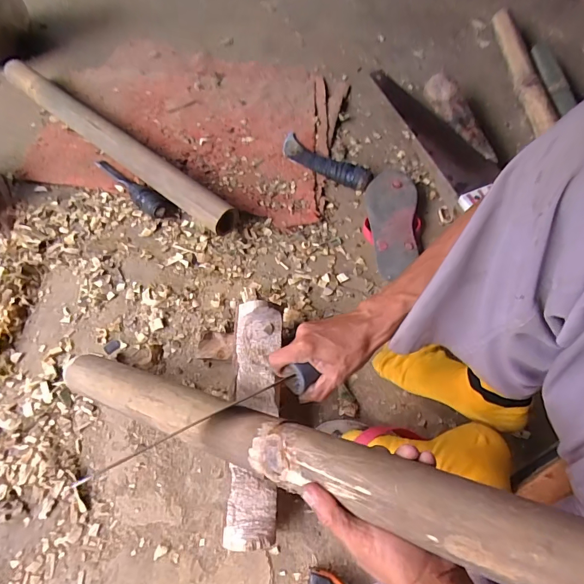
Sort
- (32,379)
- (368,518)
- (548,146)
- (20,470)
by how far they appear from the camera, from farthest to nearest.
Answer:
(32,379) → (20,470) → (368,518) → (548,146)

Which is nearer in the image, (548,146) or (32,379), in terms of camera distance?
(548,146)

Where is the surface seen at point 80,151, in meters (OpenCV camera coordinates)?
(-0.428, -0.284, 0.777)

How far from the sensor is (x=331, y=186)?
731mm

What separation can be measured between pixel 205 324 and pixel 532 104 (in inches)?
29.72

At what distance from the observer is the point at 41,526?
501mm

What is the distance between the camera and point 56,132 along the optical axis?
2.626 ft

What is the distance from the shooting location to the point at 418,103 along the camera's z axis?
0.775 m

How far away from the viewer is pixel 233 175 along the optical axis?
74.7 centimetres

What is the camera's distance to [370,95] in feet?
2.672

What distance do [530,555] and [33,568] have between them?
56.0cm

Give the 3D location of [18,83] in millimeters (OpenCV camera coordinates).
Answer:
(-591, -450, 832)

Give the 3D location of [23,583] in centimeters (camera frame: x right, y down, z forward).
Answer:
(-33.1, 35.9, 47.4)

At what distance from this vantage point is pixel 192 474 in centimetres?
53.9

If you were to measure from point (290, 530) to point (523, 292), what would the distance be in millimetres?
442

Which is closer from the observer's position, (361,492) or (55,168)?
(361,492)

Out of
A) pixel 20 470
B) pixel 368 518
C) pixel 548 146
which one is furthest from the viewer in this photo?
pixel 20 470

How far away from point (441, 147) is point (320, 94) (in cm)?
28.8

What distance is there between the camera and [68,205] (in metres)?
0.726

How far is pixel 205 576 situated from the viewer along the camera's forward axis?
48.5cm

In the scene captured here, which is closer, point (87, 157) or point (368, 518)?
point (368, 518)

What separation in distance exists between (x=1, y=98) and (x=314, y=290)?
2.899ft

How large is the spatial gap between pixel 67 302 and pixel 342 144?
0.580m
